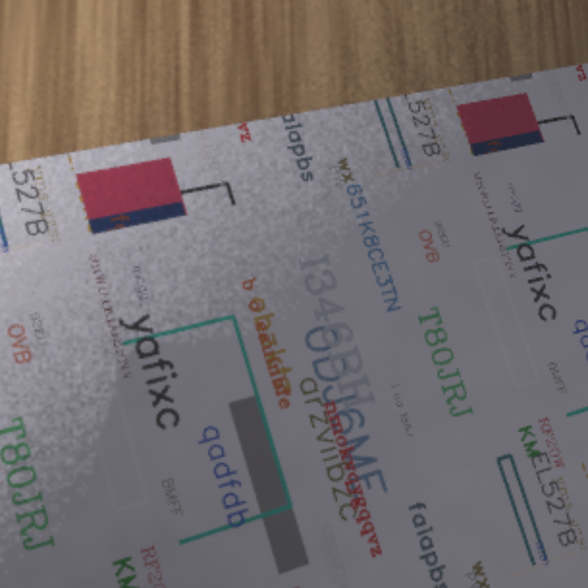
| depth at the spot at 218,70 | 144 mm |
| more remote of the spot at 241,523 and the spot at 351,234 | The spot at 351,234 |
| real distance the spot at 162,193 to the spot at 41,507 | 65 mm |
| lens-to-spot at 0,313 distance | 114 mm |
| depth to the spot at 162,193 | 131 mm |
| Euclidean the spot at 218,70–the spot at 351,234 | 45 mm |
| camera-to-spot at 292,481 distance | 123 mm |
| range to the spot at 41,507 | 106 mm |
